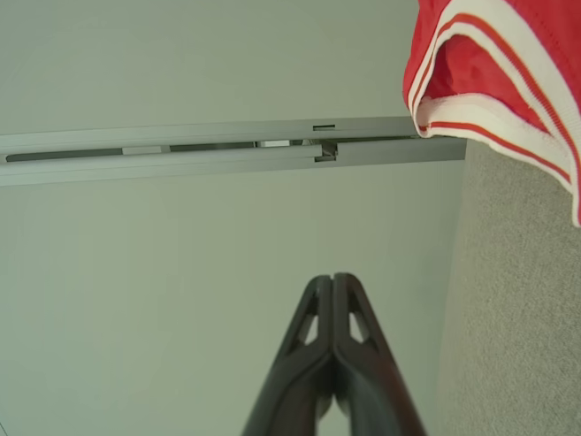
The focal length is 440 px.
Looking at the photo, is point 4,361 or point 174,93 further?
point 4,361

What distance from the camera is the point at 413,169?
0.671m

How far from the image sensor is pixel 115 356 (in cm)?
80.0

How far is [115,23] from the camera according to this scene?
0.606 meters

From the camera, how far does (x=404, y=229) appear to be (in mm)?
705

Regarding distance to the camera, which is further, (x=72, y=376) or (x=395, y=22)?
(x=72, y=376)

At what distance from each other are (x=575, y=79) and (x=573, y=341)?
0.128 m

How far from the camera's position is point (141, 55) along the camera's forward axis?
62.1 centimetres

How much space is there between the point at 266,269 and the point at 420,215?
0.884ft

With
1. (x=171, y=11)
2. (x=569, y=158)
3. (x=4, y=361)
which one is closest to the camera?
(x=569, y=158)

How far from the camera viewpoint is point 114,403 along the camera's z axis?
0.838 meters

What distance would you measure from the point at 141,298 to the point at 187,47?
41.1cm

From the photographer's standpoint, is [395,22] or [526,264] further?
[395,22]

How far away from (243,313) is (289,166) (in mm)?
276

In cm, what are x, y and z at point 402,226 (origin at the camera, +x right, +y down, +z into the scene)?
(18.6, 1.4, 70.4)

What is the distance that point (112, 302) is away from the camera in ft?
2.489

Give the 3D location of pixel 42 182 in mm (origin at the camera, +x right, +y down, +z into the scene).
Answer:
(-375, -53, 685)

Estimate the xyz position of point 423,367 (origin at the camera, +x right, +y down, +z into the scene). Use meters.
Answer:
(0.258, 0.289, 0.808)

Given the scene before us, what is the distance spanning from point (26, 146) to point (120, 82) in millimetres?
174

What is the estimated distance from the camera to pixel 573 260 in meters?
0.197

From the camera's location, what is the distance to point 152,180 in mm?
682

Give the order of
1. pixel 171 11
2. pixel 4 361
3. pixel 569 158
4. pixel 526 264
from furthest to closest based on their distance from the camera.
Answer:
pixel 4 361 > pixel 171 11 > pixel 526 264 > pixel 569 158

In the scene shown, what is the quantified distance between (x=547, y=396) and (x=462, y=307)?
109mm
